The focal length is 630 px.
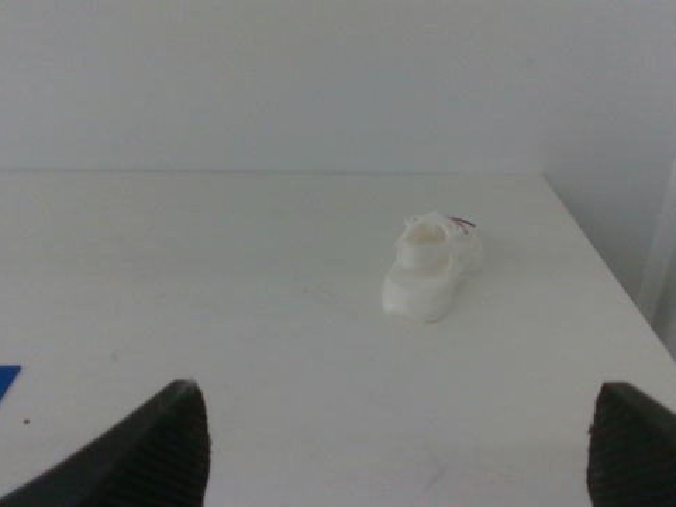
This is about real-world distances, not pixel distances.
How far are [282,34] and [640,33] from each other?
0.334 m

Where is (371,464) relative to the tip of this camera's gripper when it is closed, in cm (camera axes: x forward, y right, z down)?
(18.9, 0.5, 6.9)

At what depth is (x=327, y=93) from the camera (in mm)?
614

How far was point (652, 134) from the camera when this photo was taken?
2.092 feet

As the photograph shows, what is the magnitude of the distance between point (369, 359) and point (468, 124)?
33.4 centimetres

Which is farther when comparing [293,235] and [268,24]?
[268,24]

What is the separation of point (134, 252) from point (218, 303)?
10.6cm

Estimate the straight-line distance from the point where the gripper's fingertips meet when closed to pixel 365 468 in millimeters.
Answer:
200

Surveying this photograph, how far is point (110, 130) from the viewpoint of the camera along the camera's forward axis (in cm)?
62.7

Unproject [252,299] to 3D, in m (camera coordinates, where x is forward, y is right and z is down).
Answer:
(0.440, -0.059, 0.032)

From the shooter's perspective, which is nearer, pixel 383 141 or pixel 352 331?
pixel 352 331

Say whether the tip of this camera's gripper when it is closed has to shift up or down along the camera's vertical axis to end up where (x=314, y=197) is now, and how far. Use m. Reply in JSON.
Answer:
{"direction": "up", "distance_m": 0.085}

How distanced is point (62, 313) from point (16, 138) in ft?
0.934

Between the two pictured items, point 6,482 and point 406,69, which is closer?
point 6,482

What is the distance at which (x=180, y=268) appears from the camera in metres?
0.476

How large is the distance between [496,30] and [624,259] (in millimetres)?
301

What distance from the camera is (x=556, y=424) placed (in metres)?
0.331

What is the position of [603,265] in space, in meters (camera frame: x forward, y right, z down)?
(0.487, 0.205, 0.009)

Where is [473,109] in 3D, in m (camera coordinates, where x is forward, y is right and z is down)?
(0.624, 0.134, -0.142)

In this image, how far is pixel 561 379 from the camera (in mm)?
364

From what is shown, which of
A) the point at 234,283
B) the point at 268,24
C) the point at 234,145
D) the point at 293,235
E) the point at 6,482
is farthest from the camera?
the point at 234,145

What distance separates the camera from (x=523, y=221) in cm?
55.5

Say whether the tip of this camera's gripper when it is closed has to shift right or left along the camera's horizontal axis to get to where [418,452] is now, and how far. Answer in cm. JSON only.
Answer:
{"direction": "right", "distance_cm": 2.9}

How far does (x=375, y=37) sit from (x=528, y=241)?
0.777 ft

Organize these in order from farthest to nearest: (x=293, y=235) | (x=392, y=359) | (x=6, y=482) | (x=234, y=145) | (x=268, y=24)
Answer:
(x=234, y=145) > (x=268, y=24) > (x=293, y=235) > (x=392, y=359) > (x=6, y=482)

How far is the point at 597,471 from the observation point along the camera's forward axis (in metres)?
0.114

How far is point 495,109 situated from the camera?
2.047 ft
